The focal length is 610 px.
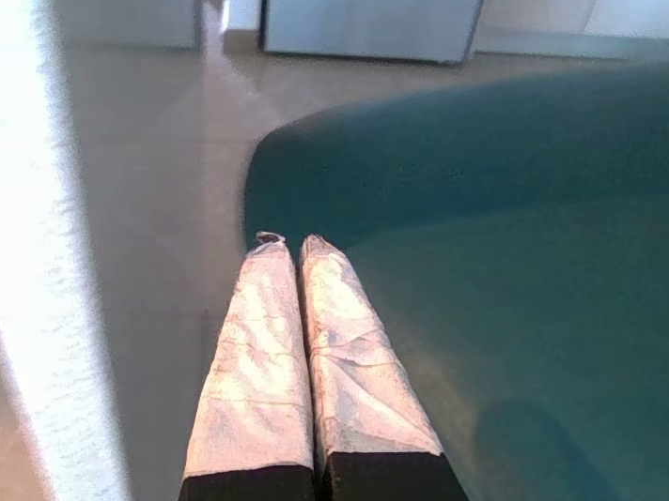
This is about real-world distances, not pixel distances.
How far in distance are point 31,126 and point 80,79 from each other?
0.075ft

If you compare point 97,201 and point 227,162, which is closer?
point 97,201

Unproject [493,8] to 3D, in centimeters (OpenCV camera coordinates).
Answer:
(47.1, -73.1, 198.1)

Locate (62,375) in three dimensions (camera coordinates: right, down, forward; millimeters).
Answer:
(-105, 49, 221)

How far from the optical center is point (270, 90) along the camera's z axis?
1.745 meters

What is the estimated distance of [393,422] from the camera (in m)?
0.088

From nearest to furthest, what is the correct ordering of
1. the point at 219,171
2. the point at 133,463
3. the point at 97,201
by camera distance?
1. the point at 97,201
2. the point at 133,463
3. the point at 219,171

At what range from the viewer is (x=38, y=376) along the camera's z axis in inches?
8.66

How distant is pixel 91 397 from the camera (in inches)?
9.14

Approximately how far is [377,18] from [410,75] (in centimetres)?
19.5

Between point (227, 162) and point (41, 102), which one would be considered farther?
point (227, 162)

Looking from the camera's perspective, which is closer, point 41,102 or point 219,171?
point 41,102

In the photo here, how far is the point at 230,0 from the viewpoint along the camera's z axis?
1.801 m

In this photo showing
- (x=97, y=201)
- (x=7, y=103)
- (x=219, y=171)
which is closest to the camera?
(x=7, y=103)

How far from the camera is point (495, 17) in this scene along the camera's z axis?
1999 mm

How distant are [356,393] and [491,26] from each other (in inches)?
82.79

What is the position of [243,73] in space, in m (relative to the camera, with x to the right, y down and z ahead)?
(-0.272, -0.523, 1.810)

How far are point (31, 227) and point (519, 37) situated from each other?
209.0 centimetres

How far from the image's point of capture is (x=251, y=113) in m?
1.623

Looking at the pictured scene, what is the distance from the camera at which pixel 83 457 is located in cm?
26.1

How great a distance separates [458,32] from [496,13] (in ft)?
0.537

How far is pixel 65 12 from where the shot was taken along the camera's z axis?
150 mm

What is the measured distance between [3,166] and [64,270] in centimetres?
4.1
